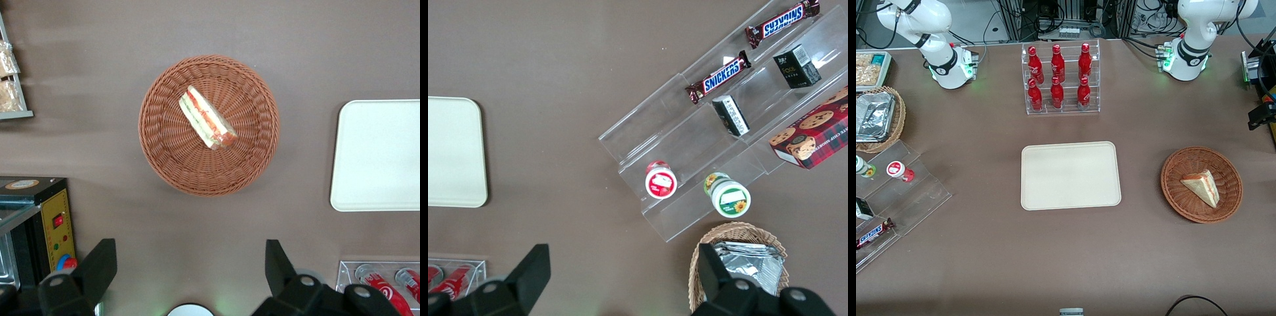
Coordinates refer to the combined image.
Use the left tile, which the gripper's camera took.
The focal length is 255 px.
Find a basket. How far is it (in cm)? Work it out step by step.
Position in the image: (164, 158)
Edge pixels: (138, 125), (279, 125)
Size in pixels = 279 − 138 = 141 px
Actual size ≈ 29.0 cm
Distance from the camera = focal length × actual size ÷ size in pixels = 255 × 29.0 ÷ 141 = 52.4 cm
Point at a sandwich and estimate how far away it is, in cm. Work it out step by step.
Position in the image: (207, 117)
Edge pixels: (193, 129), (216, 110)
Size in pixels = √((216 − 193)² + (129 − 110)²) = 30 px
Actual size ≈ 5.5 cm
Distance from the camera = focal length × actual size ÷ size in pixels = 255 × 5.5 ÷ 30 = 46.8 cm
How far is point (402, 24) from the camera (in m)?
0.53
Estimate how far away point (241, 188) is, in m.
0.56
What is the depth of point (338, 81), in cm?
55.4
